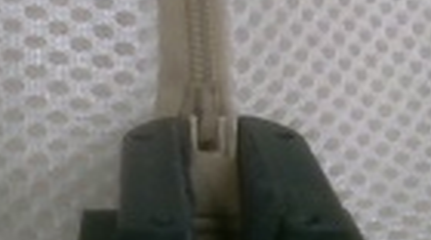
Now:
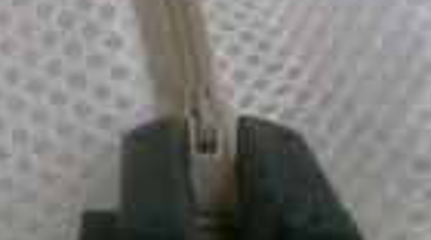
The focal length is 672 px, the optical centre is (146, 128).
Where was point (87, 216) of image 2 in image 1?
on the gripper
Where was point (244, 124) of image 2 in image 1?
on the gripper
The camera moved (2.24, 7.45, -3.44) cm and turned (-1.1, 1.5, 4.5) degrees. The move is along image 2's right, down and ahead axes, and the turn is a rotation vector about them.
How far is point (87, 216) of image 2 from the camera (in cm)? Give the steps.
In image 1: it moves with the camera, so can't triangulate
Estimated depth ≈ 8.2 cm
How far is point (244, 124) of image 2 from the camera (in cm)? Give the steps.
In image 1: it moves with the camera, so can't triangulate
Estimated depth ≈ 9.7 cm
